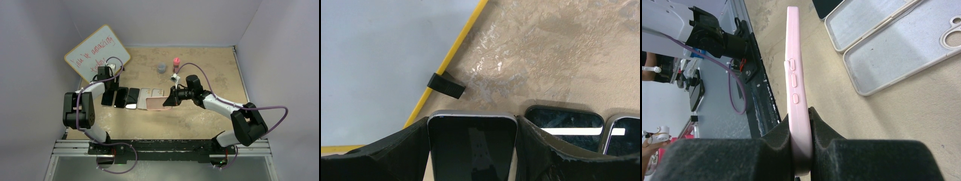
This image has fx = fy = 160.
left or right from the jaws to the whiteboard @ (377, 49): left
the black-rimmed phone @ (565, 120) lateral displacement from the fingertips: right: 3.3 inches
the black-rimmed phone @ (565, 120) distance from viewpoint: 5.9 inches
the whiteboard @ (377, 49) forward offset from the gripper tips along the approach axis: 0.4 inches
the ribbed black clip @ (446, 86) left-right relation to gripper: left
